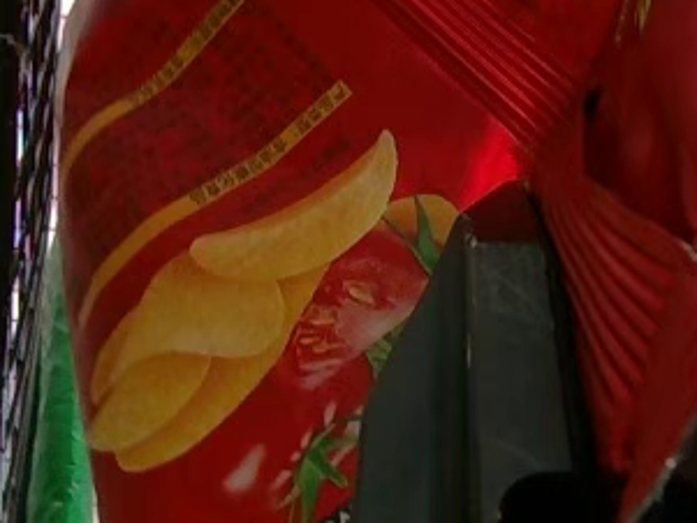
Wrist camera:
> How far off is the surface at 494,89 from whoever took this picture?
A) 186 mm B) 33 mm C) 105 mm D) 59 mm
C
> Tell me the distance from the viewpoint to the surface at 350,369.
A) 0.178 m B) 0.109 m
B
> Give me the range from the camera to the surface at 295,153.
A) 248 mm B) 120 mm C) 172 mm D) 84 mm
B
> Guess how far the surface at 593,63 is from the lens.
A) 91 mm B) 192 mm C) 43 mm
A
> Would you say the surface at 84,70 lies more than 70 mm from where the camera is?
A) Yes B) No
A
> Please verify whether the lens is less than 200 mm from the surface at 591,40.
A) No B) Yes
B
